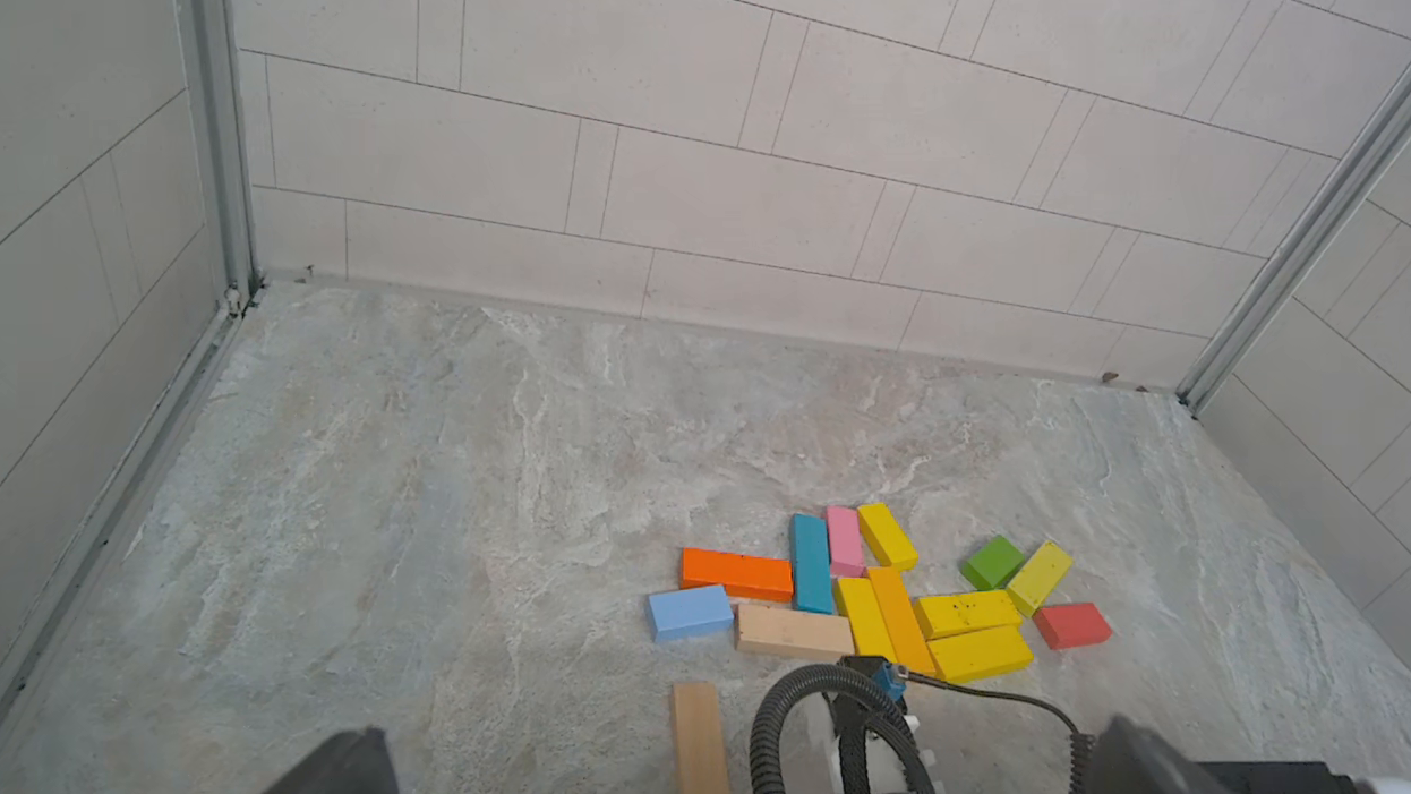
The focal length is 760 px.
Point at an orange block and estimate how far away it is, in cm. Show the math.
Location: (751, 577)
Edge pixels: (682, 568), (793, 582)
Size in the image = sqrt((793 - 682)^2 + (582 - 568)^2) = 112 px
Real size ≈ 8.7 cm
Depth = focal length * real size / size in the image = 760 * 8.7 / 112 = 59.0 cm
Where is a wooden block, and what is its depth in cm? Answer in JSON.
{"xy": [699, 736], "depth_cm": 47.4}
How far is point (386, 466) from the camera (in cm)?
57.2
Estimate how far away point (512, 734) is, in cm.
44.9
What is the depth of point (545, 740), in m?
0.453
